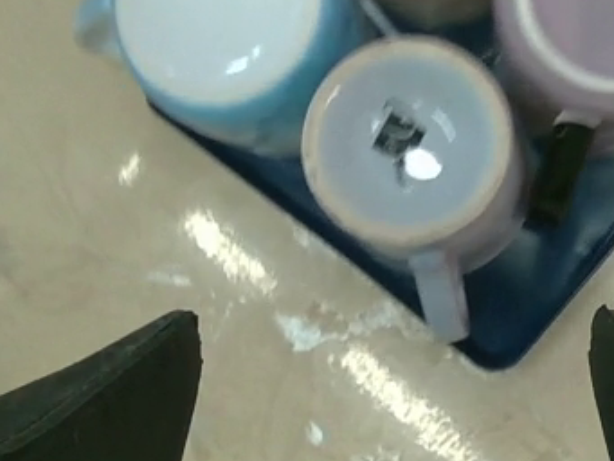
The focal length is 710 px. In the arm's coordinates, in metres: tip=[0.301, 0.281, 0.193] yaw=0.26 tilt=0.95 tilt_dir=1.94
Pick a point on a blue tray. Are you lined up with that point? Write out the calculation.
Blue tray: at (519, 292)
Where the gripper would land if lowered vertically: (443, 308)
Gap right in the picture ≈ 0.028 m
Gap up in the picture ≈ 0.005 m
Picture right, in the arm's axes = (cos(yaw), sin(yaw)) = (cos(0.26), sin(0.26)) = (0.966, 0.257)
Picture up, in the arm's axes = (-sin(yaw), cos(yaw)) = (-0.257, 0.966)
Move = gap right × picture right + gap up × picture up = 0.028 × (0.966, 0.257) + 0.005 × (-0.257, 0.966) = (0.026, 0.012) m
Target = tip + move = (0.301, 0.281) + (0.026, 0.012) = (0.327, 0.293) m
Length of the move = √(0.026² + 0.012²) = 0.029 m
Lined up (within 0.02 m)? 0.029 ≥ 0.02, so no
